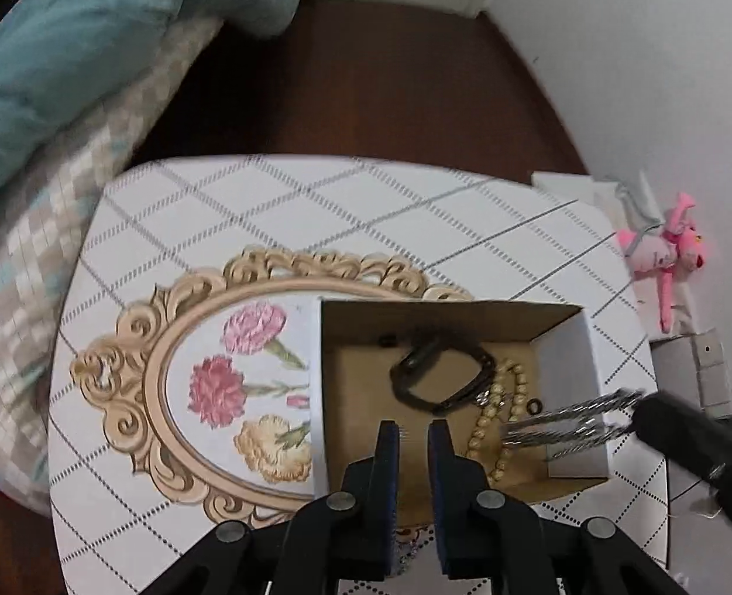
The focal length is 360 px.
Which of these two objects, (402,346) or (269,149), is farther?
(269,149)

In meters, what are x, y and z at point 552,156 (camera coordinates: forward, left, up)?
(1.107, -0.655, 0.535)

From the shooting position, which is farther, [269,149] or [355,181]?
[269,149]

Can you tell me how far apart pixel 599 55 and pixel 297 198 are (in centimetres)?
119.6

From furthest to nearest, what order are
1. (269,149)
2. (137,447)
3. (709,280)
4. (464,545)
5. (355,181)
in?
(269,149) → (709,280) → (355,181) → (137,447) → (464,545)

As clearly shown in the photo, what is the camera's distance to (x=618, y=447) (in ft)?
0.803

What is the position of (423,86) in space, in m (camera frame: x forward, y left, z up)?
(1.140, -0.183, 0.775)

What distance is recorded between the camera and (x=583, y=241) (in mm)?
334

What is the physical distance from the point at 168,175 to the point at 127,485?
268 mm

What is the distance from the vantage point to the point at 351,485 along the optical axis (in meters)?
0.086

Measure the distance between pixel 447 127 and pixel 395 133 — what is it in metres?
0.187

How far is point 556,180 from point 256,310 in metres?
0.746

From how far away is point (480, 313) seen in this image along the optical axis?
0.707ft

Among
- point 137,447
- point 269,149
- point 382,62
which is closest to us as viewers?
point 137,447

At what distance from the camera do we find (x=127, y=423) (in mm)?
207

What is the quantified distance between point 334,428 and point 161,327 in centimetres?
15.0

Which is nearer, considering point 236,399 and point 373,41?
point 236,399

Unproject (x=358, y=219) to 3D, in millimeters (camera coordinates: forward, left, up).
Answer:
(299, 7, 65)

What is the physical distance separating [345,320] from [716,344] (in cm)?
83.6

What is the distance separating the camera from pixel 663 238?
59.2 centimetres

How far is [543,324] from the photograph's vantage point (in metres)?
0.239

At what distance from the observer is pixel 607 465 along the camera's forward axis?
0.552ft

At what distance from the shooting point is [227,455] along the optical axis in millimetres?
211
